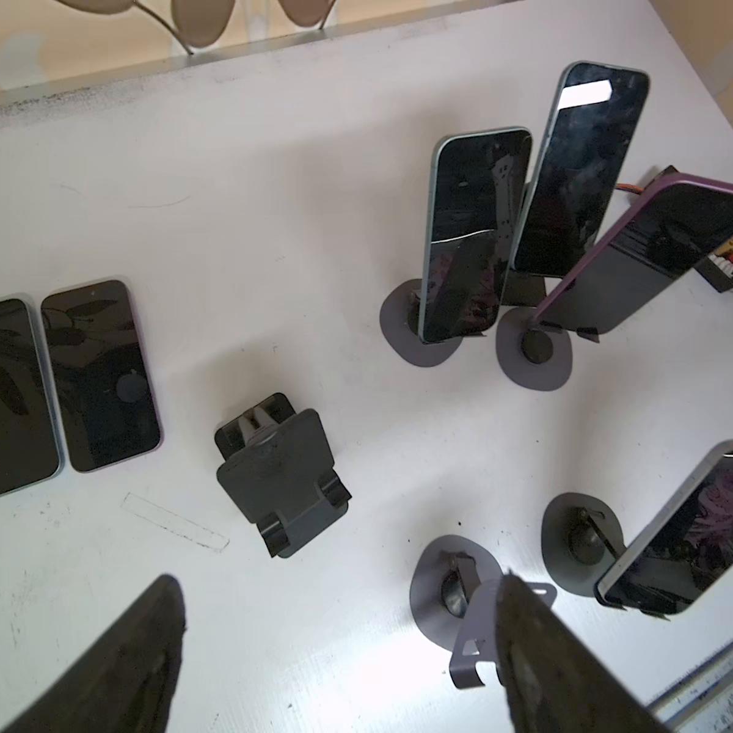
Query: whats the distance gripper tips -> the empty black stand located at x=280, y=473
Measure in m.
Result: approximately 0.170 m
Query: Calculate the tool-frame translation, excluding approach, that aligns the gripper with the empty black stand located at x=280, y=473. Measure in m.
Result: 0.039 m to the left; 0.087 m down
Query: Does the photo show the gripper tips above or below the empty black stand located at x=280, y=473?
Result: below
